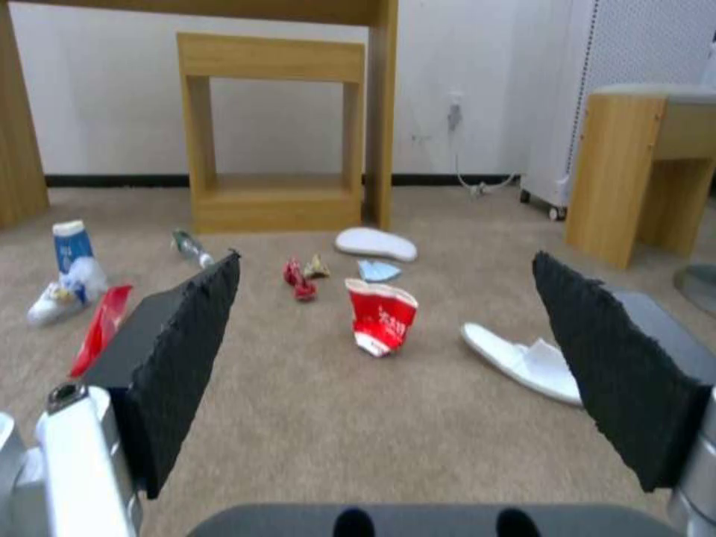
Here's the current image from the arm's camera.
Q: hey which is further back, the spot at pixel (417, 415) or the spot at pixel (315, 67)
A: The spot at pixel (315, 67).
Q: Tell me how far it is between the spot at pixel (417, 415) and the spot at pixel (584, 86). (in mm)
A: About 1338 mm.
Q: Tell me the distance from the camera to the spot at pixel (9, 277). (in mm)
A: About 950 mm.
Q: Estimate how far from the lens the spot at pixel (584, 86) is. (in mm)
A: About 1400 mm.
